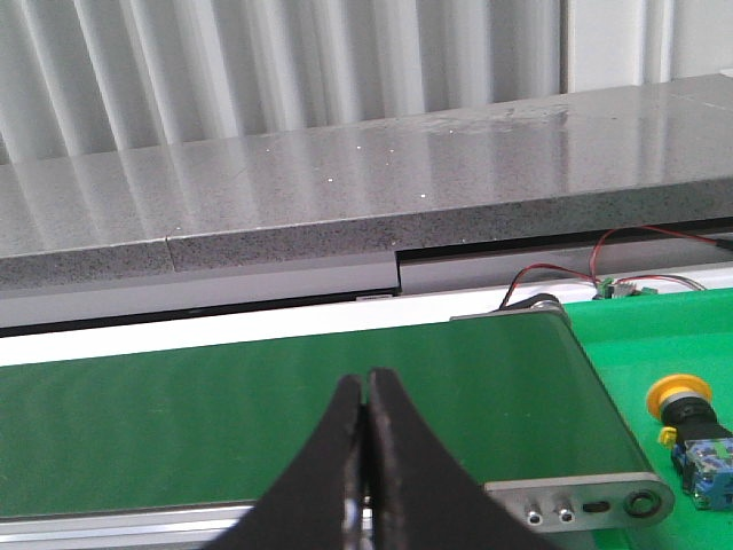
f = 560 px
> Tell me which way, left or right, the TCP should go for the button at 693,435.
right
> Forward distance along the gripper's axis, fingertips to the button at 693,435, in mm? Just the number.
170
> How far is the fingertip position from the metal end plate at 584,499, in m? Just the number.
0.180
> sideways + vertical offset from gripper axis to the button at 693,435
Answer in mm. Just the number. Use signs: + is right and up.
(183, -134)
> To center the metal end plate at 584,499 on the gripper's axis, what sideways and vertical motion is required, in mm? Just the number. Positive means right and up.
(94, -115)
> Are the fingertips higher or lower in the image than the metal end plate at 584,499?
higher
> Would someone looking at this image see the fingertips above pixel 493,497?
yes
